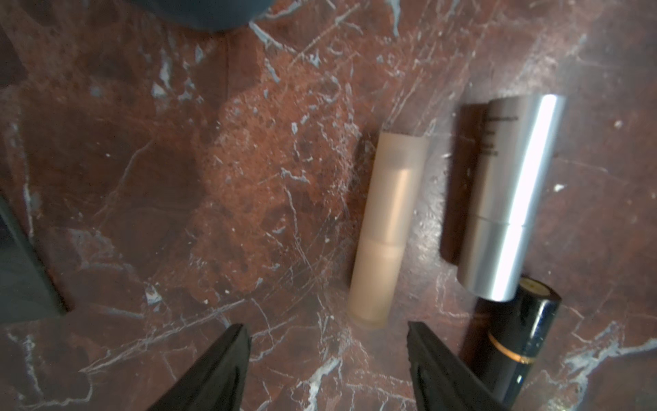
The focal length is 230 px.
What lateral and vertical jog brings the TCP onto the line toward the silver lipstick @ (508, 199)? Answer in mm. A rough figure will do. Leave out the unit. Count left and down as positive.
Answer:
-69, -50
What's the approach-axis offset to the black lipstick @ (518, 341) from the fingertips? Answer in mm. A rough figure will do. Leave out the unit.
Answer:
5
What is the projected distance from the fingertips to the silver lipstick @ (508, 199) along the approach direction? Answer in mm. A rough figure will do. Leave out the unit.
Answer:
17
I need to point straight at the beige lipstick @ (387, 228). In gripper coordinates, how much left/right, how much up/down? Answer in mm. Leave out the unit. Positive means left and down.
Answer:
-25, -36
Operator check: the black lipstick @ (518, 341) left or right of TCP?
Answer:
right
